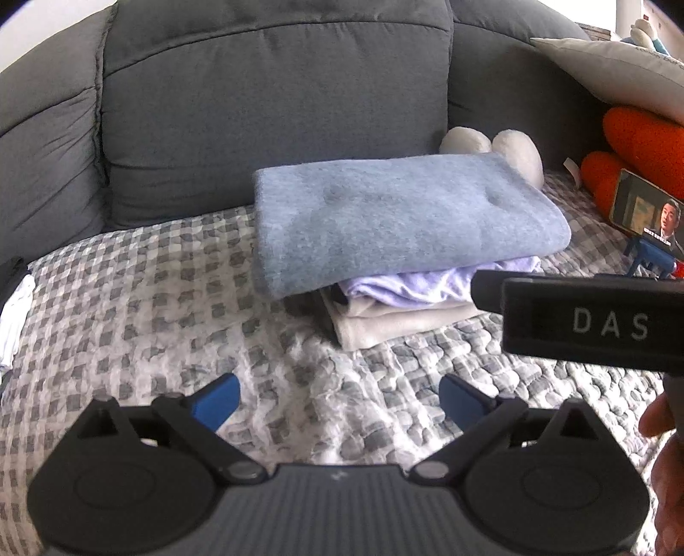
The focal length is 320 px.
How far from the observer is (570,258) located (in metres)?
0.326

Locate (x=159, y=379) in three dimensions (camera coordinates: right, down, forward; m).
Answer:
(-0.152, 0.067, 0.235)

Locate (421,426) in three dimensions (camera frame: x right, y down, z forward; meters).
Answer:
(0.058, 0.088, 0.206)

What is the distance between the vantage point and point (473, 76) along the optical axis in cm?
40.8

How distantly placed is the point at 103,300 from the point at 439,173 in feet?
1.257

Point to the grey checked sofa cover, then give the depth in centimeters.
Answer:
(150, 300), 29.7 centimeters

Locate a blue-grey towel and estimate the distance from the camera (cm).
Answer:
(398,218), 21.4 cm

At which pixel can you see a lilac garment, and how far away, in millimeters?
(419, 287), 231 millimeters

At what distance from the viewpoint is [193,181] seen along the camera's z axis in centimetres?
37.4

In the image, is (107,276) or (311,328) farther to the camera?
(107,276)

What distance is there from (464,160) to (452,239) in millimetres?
138

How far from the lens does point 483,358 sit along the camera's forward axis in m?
0.242

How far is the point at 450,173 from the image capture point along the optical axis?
273 millimetres

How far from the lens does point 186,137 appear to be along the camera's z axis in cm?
35.0

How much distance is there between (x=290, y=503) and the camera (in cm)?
4.9

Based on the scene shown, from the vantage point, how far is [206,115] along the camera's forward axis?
0.343 meters

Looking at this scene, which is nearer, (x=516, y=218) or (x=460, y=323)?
(x=516, y=218)

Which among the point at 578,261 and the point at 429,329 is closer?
the point at 429,329

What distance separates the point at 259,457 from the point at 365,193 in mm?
209

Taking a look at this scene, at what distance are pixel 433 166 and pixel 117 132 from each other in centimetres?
45.0
